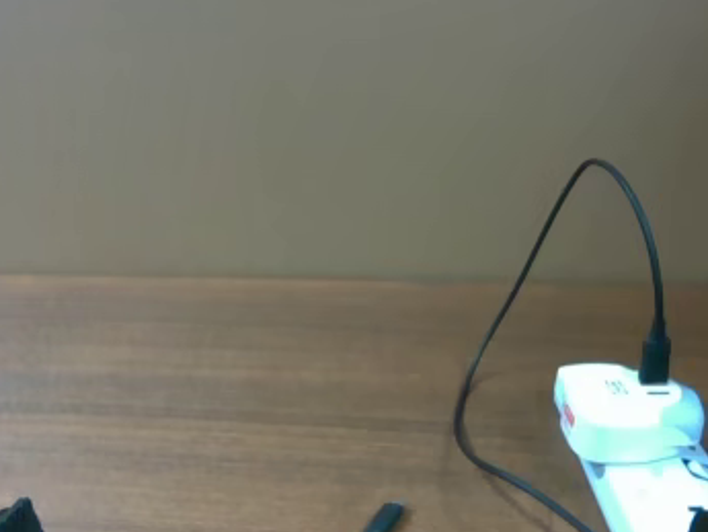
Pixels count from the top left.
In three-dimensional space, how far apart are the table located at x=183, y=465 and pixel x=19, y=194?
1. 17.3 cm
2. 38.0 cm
2.
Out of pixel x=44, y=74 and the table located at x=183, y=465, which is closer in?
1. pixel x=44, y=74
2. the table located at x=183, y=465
2.
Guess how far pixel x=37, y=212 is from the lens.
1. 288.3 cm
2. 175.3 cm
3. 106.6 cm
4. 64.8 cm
4.
